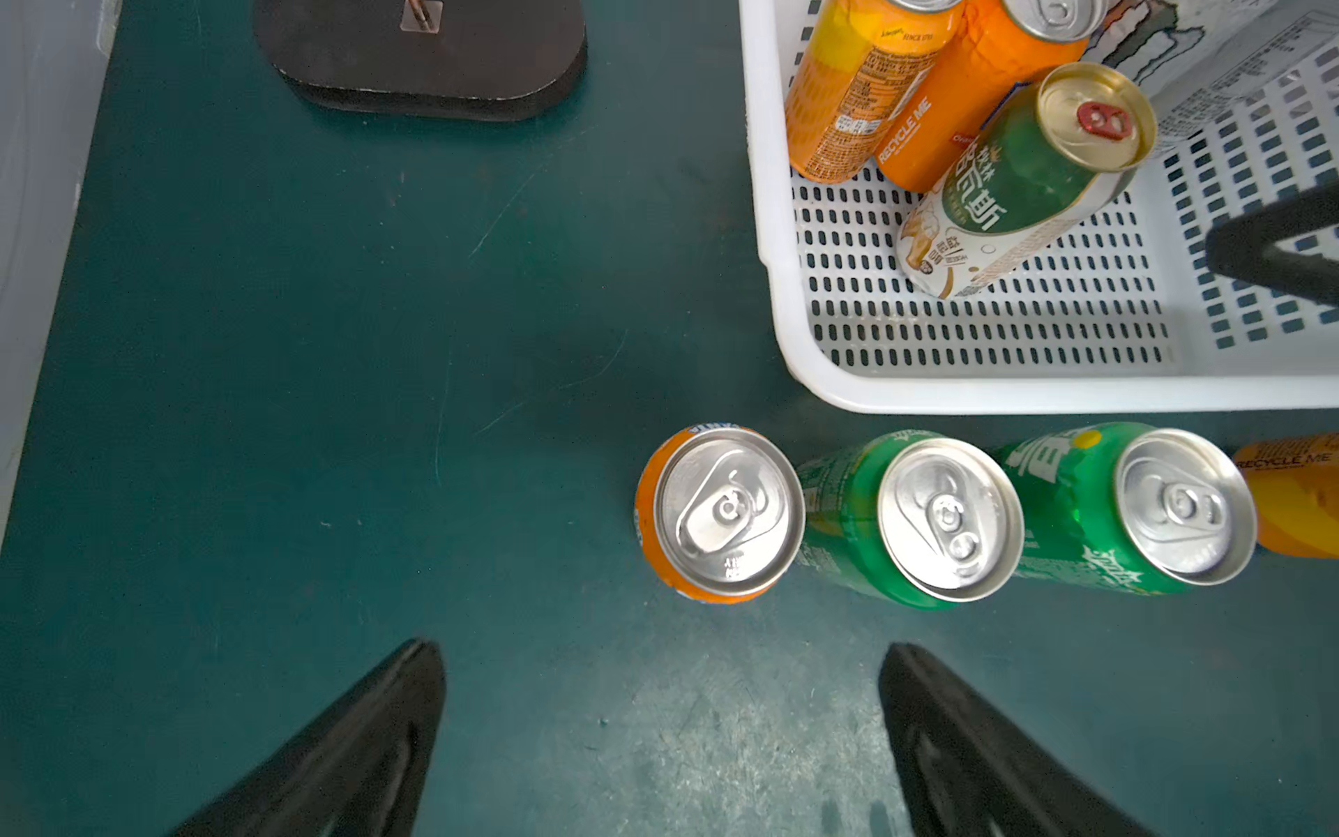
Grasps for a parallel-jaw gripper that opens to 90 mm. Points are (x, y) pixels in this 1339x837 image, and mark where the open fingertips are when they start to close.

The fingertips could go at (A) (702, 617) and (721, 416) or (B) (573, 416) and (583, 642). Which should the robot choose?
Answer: A

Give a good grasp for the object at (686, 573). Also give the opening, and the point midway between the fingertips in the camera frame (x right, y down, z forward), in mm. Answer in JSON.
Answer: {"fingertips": [[699, 406], [720, 626]], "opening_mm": 82, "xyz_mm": [19, 40, 191]}

